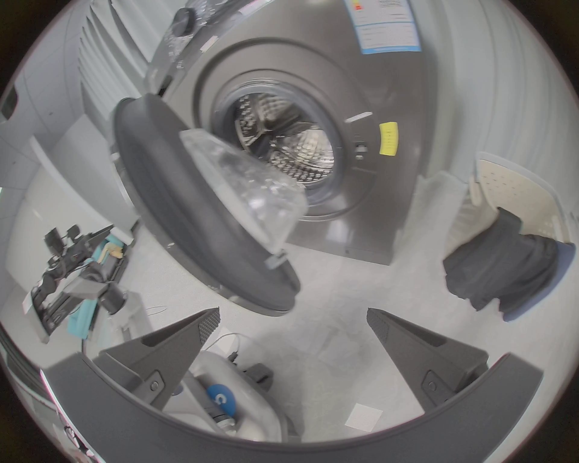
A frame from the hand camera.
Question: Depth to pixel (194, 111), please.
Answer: The camera sees pixel (194, 111) at a depth of 286 millimetres.

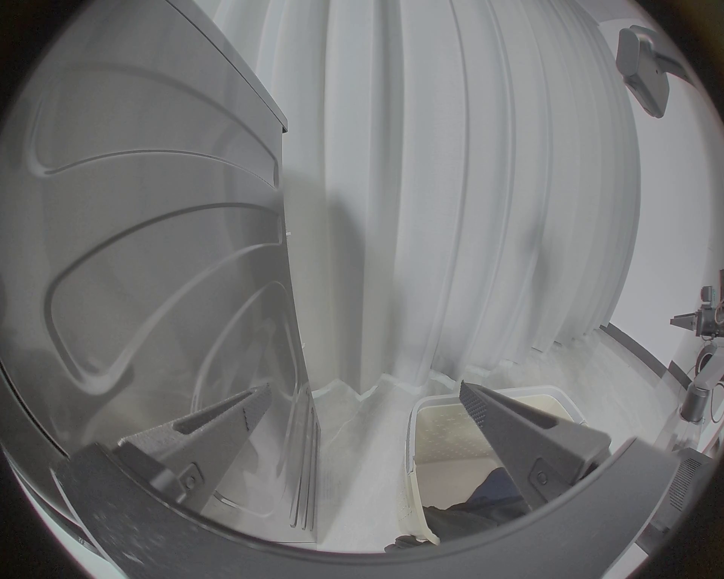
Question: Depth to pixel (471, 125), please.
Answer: The camera sees pixel (471, 125) at a depth of 432 millimetres.

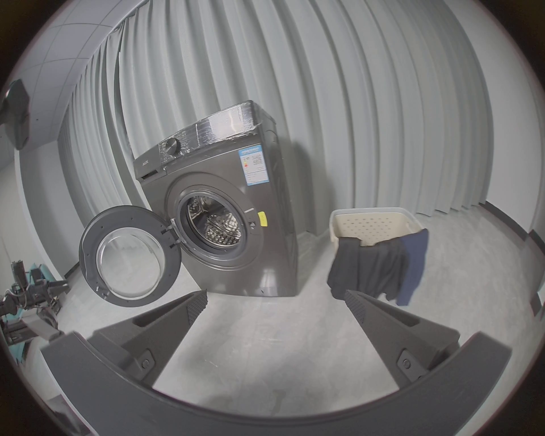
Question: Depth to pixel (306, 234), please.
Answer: The camera sees pixel (306, 234) at a depth of 1188 millimetres.

